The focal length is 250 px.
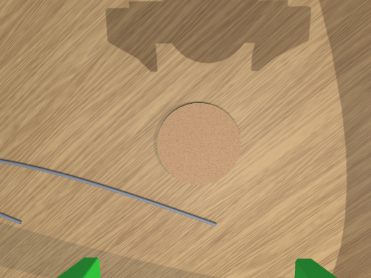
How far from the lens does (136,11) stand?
0.28 meters

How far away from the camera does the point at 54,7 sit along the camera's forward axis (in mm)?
280

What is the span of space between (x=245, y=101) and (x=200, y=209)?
149 millimetres

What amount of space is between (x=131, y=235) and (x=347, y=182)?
28.6 cm

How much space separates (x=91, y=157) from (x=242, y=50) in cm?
22.2

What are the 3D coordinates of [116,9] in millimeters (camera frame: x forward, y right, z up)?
(277, -76, 144)

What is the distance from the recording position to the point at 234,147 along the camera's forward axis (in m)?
0.30

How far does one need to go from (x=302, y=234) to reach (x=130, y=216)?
22.7 centimetres

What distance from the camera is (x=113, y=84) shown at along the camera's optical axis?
29.5 cm

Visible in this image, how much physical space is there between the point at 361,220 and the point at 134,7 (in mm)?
381

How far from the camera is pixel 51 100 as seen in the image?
0.992ft

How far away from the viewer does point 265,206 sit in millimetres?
318

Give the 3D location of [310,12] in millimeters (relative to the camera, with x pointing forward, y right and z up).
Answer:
(268, 138, 139)

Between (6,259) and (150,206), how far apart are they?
0.22 metres

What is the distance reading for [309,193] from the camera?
0.31 meters

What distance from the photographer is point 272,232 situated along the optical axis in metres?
0.33

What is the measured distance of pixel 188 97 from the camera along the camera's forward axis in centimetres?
29.3

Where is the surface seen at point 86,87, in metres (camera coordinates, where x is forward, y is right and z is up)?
(0.297, -0.116, 0.061)
